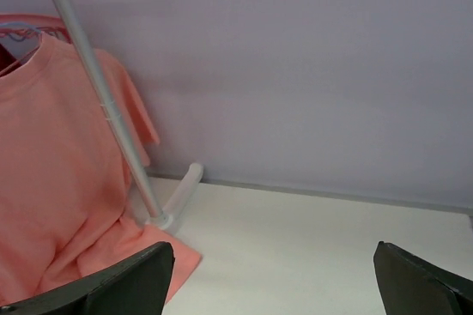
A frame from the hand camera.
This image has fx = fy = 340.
Say how far the tool tip is from the post near column 108, row 110. Answer in cm. Leave out the unit.
Answer:
44.3
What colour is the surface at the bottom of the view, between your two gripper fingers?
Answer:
It is white.
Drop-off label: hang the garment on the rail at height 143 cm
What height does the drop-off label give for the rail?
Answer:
The label gives a height of 143 cm.
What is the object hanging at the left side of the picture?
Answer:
A T-shirt on a hanger
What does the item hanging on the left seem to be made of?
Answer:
It seems to be made of soft fabric.
